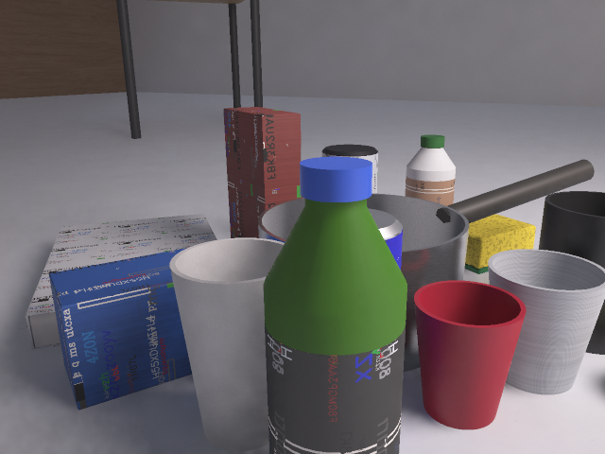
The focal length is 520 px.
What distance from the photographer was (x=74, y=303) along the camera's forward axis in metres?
0.326

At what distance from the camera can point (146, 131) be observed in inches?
69.03

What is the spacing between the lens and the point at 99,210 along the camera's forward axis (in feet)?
2.667

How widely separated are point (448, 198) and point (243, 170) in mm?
282

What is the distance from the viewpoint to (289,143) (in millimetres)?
470

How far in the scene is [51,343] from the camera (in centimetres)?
42.3

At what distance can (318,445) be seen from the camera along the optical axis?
0.714 ft

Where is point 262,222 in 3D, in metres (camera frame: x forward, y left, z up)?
(0.423, 0.032, 0.004)

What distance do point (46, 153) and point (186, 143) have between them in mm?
354

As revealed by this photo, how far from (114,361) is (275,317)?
182mm

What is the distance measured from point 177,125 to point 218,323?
5.826 feet

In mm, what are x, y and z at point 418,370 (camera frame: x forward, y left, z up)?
(376, -85, -105)

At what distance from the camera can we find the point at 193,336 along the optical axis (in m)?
0.281

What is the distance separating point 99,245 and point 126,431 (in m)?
0.283

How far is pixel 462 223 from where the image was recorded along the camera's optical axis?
41.5 centimetres

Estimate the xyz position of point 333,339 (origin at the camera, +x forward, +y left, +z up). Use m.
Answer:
(0.202, -0.012, -0.044)

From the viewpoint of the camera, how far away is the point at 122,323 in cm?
34.3
